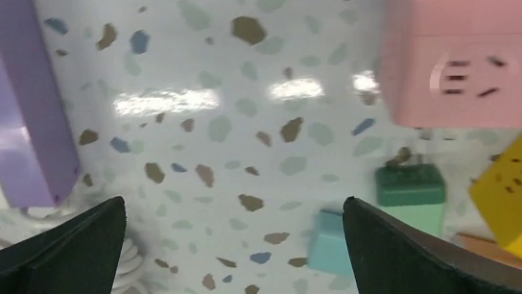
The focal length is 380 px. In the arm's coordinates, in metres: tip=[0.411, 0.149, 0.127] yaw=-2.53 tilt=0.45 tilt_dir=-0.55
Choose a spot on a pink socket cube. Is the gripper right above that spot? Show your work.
Pink socket cube: pixel (458, 68)
Where the gripper would land: (267, 111)
Error right in the image ≈ 0.088 m
Error up in the image ≈ 0.047 m
Image right, in the arm's axes = (cos(yaw), sin(yaw)) = (cos(-2.53), sin(-2.53)) = (-0.819, -0.574)
Image up, in the arm's axes = (-sin(yaw), cos(yaw)) = (0.574, -0.819)
Move = error right × image right + error up × image up = 0.088 × (-0.819, -0.574) + 0.047 × (0.574, -0.819) = (-0.045, -0.089) m
Target = tip + move = (0.411, 0.149) + (-0.045, -0.089) = (0.366, 0.060) m
Distance to move = √((-0.045)² + (-0.089)²) = 0.100 m
Lined up (within 0.02 m)? 0.100 ≥ 0.02, so no
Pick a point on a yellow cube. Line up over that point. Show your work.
Yellow cube: pixel (503, 194)
Where the gripper would land: (267, 111)
Error right in the image ≈ 0.144 m
Error up in the image ≈ -0.034 m
Image right, in the arm's axes = (cos(yaw), sin(yaw)) = (cos(-2.53), sin(-2.53)) = (-0.819, -0.574)
Image up, in the arm's axes = (-sin(yaw), cos(yaw)) = (0.574, -0.819)
Move = error right × image right + error up × image up = 0.144 × (-0.819, -0.574) + (-0.034) × (0.574, -0.819) = (-0.137, -0.055) m
Target = tip + move = (0.411, 0.149) + (-0.137, -0.055) = (0.274, 0.094) m
Distance to move = √((-0.137)² + (-0.055)²) = 0.148 m
Lined up already (within 0.02 m)? 0.148 ≥ 0.02, so no
